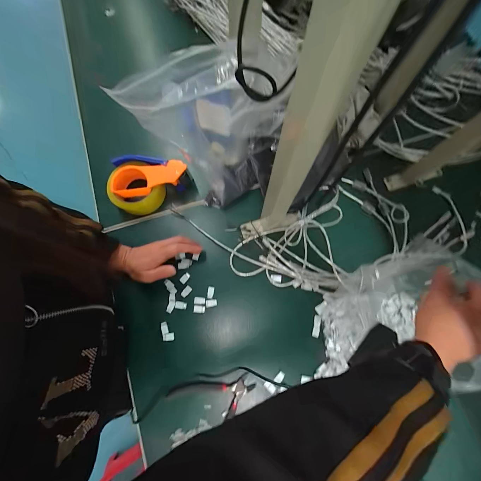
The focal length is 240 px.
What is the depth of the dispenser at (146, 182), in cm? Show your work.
Edges: (106, 182), (179, 182)
True size ≈ 14.8 cm
Size in pixels = 179 - 106 = 73 px
Distance from the camera = focal length × true size / size in pixels = 240 × 14.8 / 73 = 48.7 cm
